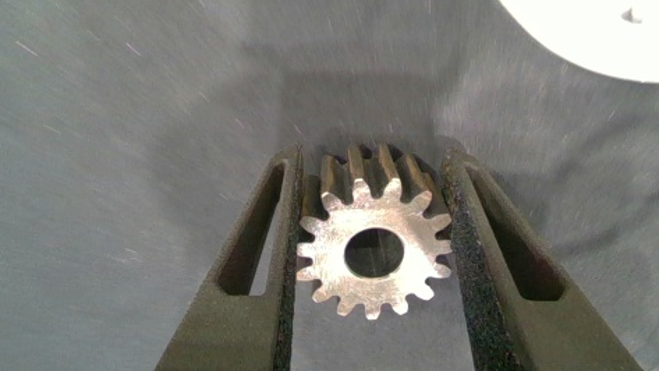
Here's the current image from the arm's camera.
How long would a straight line from the spot at pixel 368,212 to the spot at pixel 258,343 be?
A) 6cm B) 3cm
A

How long would a straight line from the spot at pixel 357,218 to the spot at pixel 598,2 be?
A) 16cm B) 32cm C) 9cm
C

How long would a straight line from the spot at pixel 237,338 to the spot at pixel 453,366 be?
A) 12cm B) 6cm
A

Farther one, the spot at pixel 453,366 or the spot at pixel 368,212?
A) the spot at pixel 368,212 B) the spot at pixel 453,366
B

Which is farther out, the spot at pixel 237,338 or the spot at pixel 598,2?
A) the spot at pixel 237,338 B) the spot at pixel 598,2
B

I need to know if the spot at pixel 357,218 is closer than 7cm to the camera.
A) Yes B) No
B

I'd like the distance from the camera to the spot at pixel 258,343.
A) 17cm B) 7cm C) 11cm D) 4cm
B

What's the depth of the spot at pixel 64,63 in this frame?
A) 13cm B) 6cm C) 3cm D) 25cm
A

